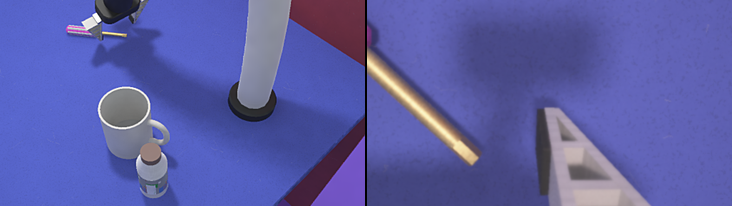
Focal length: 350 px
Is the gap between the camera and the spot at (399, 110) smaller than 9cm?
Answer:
no
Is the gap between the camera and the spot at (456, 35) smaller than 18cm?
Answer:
yes
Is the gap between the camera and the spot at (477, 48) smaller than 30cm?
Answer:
yes
